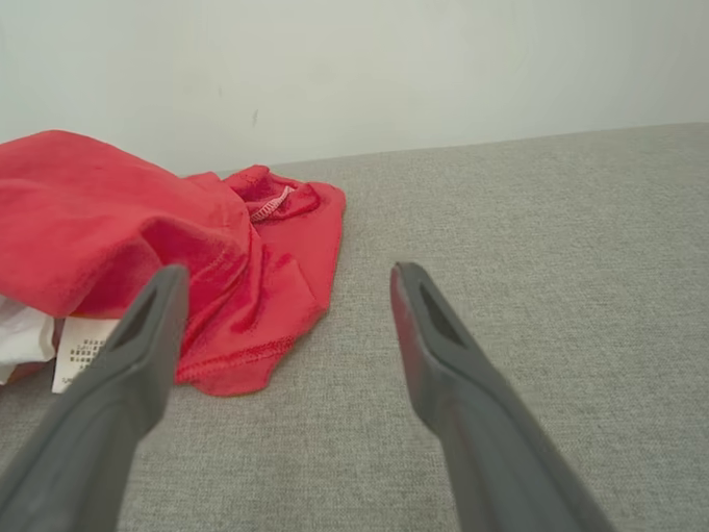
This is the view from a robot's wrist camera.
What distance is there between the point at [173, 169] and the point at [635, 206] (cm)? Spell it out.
Forty-nine centimetres.
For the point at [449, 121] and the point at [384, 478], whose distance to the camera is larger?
The point at [449, 121].
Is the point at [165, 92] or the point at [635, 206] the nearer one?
The point at [635, 206].
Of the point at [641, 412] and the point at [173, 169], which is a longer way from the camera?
The point at [173, 169].
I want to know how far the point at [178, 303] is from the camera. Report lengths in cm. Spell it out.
Ten centimetres.
